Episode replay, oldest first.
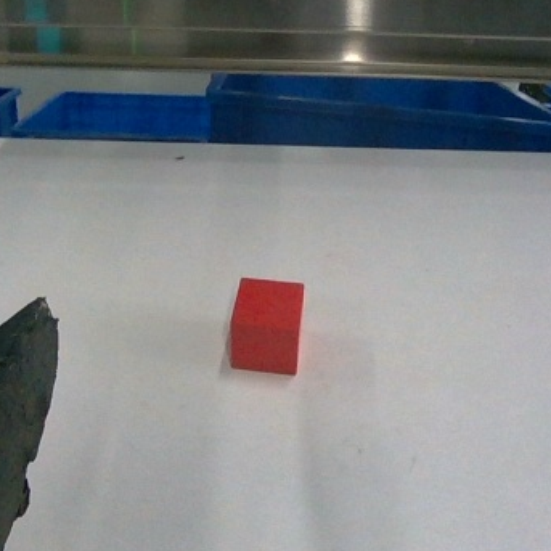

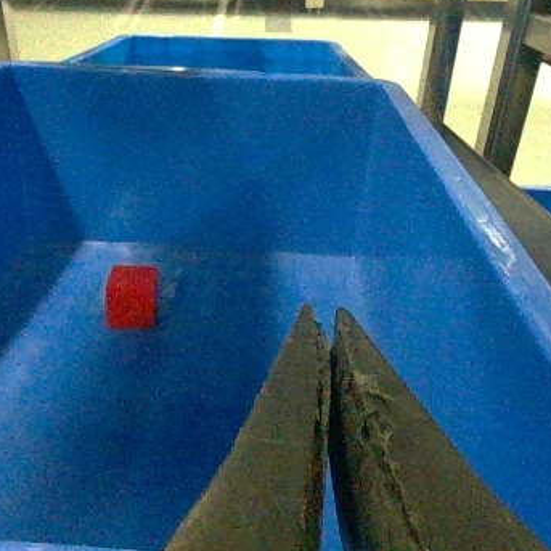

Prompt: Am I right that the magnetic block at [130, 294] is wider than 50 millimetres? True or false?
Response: false

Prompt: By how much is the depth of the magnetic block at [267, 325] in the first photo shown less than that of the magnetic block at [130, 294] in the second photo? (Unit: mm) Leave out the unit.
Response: 147

